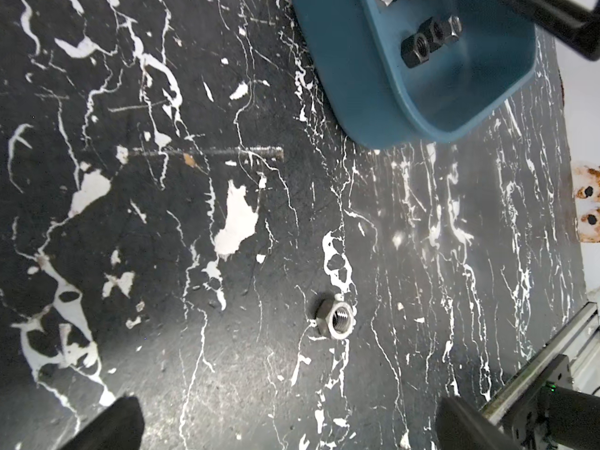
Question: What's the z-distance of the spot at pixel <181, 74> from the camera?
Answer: 17.2 cm.

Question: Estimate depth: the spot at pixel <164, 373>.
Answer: 15.3 cm.

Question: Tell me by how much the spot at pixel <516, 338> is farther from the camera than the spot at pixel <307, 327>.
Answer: 17.8 cm.

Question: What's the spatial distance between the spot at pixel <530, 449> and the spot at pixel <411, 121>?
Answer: 40.4 cm.

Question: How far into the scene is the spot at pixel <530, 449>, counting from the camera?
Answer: 36.5 cm.

